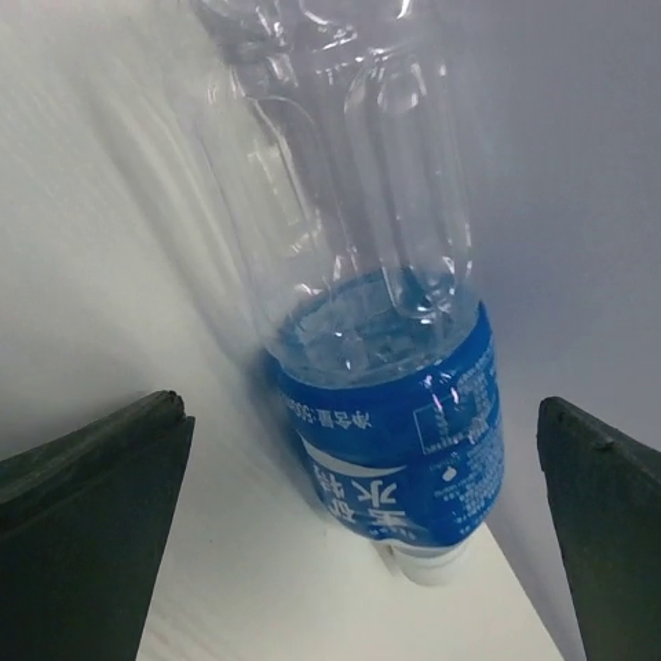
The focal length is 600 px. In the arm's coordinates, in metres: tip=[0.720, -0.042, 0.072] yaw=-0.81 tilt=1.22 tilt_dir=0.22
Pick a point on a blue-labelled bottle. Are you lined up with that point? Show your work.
Blue-labelled bottle: at (340, 182)
Spot straight below the gripper: (342, 404)
Gap right in the image ≈ 0.025 m
Gap up in the image ≈ 0.069 m
Image right, in the arm's axes = (cos(yaw), sin(yaw)) = (cos(-0.81), sin(-0.81)) = (0.689, -0.724)
Image up, in the arm's axes = (-sin(yaw), cos(yaw)) = (0.724, 0.689)
Move = gap right * image right + gap up * image up = 0.025 * (0.689, -0.724) + 0.069 * (0.724, 0.689) = (0.067, 0.029) m
Goal = tip + move = (0.720, -0.042) + (0.067, 0.029) = (0.787, -0.013) m
Distance to move = sqrt(0.067^2 + 0.029^2) = 0.073 m
Lined up (within 0.02 m)? 0.073 >= 0.02, so no
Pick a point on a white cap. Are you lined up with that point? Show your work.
White cap: at (420, 568)
Spot straight below the gripper: (342, 404)
Gap right in the image ≈ 0.080 m
Gap up in the image ≈ -0.067 m
Image right, in the arm's axes = (cos(yaw), sin(yaw)) = (cos(-0.81), sin(-0.81)) = (0.689, -0.724)
Image up, in the arm's axes = (-sin(yaw), cos(yaw)) = (0.724, 0.689)
Move = gap right * image right + gap up * image up = 0.080 * (0.689, -0.724) + (-0.067) * (0.724, 0.689) = (0.007, -0.104) m
Goal = tip + move = (0.720, -0.042) + (0.007, -0.104) = (0.727, -0.146) m
Distance to move = sqrt(0.007^2 + (-0.104)^2) = 0.104 m
Lined up (within 0.02 m)? 0.104 >= 0.02, so no
